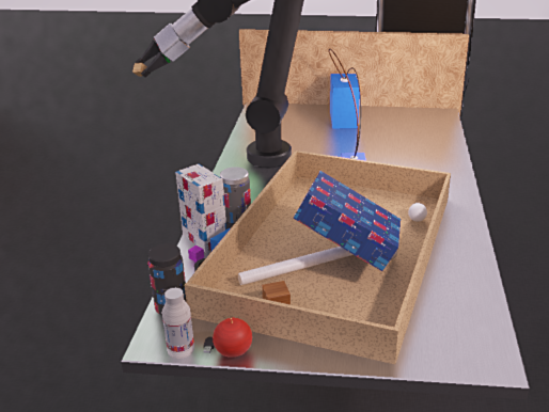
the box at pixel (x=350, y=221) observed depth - 1.3 m
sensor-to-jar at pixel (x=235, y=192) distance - 1.5 m
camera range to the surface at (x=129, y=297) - 2.3 m
